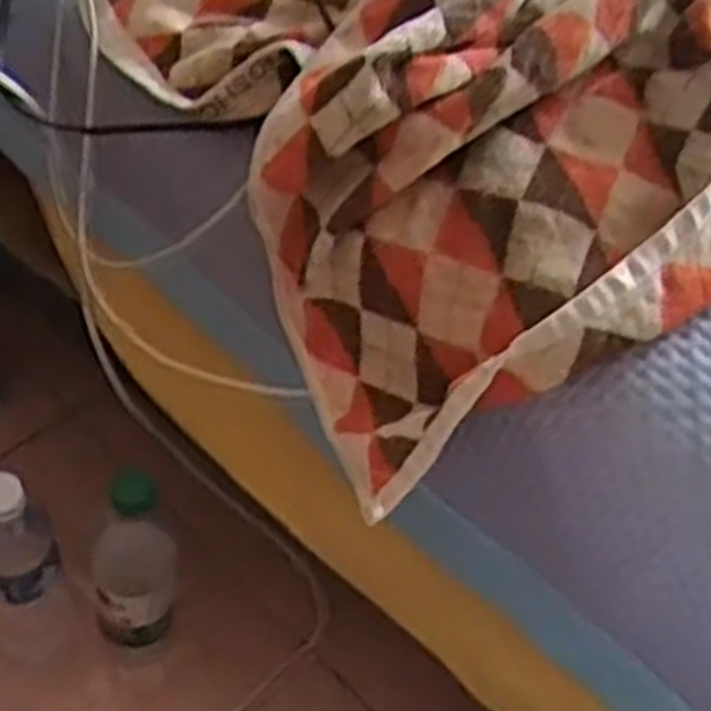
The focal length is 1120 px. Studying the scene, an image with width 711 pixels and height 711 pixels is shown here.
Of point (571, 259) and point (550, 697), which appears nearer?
point (571, 259)

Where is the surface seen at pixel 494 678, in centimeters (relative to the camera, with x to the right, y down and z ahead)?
(8.5, 19.7, 68.0)

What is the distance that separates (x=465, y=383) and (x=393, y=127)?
0.133 metres

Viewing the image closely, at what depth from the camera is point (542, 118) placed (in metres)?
0.593

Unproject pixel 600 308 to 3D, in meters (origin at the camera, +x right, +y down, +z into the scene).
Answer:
(0.110, -0.021, 0.524)

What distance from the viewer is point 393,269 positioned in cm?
58.0

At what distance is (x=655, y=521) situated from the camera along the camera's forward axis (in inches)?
21.13

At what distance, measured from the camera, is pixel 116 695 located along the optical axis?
2.841 feet

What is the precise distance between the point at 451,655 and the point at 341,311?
0.237 meters

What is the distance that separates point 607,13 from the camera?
0.580 meters

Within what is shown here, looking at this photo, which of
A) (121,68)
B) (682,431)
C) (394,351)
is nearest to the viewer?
(682,431)

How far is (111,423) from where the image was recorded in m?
1.004

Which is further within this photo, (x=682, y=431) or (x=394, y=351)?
(x=394, y=351)

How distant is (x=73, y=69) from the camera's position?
0.686 metres

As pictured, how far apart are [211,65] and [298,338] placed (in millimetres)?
160

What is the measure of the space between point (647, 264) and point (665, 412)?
0.224 ft

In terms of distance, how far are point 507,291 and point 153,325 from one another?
0.305 meters

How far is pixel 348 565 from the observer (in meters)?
0.712

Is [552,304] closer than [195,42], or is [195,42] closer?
[552,304]

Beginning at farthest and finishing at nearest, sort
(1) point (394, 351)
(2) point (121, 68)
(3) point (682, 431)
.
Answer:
(2) point (121, 68) → (1) point (394, 351) → (3) point (682, 431)

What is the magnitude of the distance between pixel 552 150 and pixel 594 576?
21.6 cm

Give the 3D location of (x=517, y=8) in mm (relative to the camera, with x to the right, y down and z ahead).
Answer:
(80, -174, 592)

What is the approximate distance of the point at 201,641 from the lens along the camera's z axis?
90.1cm
